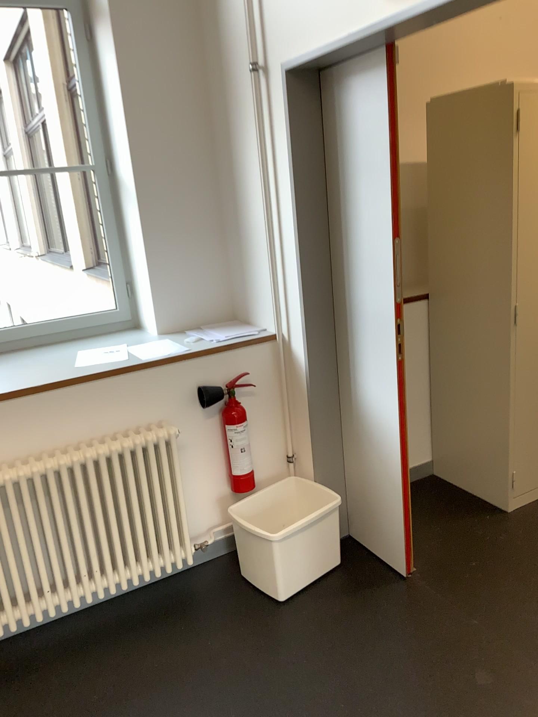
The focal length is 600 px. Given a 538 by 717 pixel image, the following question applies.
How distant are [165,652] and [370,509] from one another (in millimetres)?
994

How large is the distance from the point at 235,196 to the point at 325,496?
4.61ft

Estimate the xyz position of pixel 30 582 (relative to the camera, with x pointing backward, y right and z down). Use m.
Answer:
(-2.18, -0.86, 0.84)

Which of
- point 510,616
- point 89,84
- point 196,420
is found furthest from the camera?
point 89,84

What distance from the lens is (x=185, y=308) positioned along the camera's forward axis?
2943mm

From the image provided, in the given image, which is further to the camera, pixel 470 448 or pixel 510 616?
pixel 470 448

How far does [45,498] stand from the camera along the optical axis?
223cm

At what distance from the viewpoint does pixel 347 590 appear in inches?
93.9

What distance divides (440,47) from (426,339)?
152 centimetres

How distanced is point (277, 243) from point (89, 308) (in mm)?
1088

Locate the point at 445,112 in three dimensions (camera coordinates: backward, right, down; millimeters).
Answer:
(-2674, 792, -1064)

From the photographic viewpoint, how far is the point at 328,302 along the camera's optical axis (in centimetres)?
244

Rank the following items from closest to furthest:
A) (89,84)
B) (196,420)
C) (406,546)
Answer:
(406,546)
(196,420)
(89,84)

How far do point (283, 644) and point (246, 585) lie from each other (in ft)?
1.24

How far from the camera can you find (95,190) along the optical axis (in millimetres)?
2918

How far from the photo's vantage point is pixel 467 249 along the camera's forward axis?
8.92ft

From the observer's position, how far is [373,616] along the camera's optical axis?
2234 millimetres

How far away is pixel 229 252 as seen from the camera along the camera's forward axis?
2887 millimetres

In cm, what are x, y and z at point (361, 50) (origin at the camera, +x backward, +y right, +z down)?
(-199, 31, -100)

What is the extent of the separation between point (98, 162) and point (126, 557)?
1.82m

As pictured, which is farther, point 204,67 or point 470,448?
point 470,448

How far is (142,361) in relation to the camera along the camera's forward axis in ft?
7.91

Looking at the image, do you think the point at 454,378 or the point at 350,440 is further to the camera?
the point at 454,378
